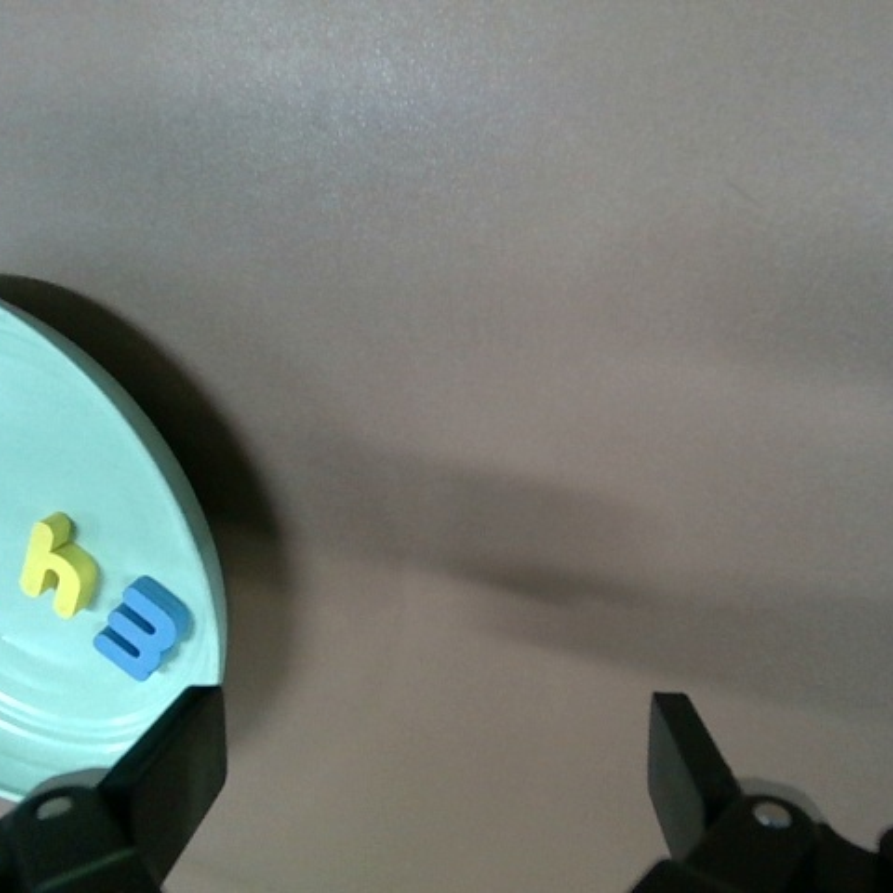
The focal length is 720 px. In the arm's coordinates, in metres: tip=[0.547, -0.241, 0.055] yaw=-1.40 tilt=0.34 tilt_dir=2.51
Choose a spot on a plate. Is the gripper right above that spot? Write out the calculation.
Plate: pixel (8, 432)
Spot straight below the gripper: (498, 595)
Gap right in the image ≈ -0.171 m
Gap up in the image ≈ 0.044 m
Image right, in the arm's axes = (cos(yaw), sin(yaw)) = (cos(-1.40), sin(-1.40)) = (0.170, -0.985)
Image up, in the arm's axes = (-sin(yaw), cos(yaw)) = (0.985, 0.170)
Move = gap right × image right + gap up × image up = -0.171 × (0.170, -0.985) + 0.044 × (0.985, 0.170) = (0.014, 0.176) m
Target = tip + move = (0.547, -0.241) + (0.014, 0.176) = (0.561, -0.065) m
Distance to move = √(0.014² + 0.176²) = 0.177 m
Lined up (within 0.02 m)? 0.177 ≥ 0.02, so no
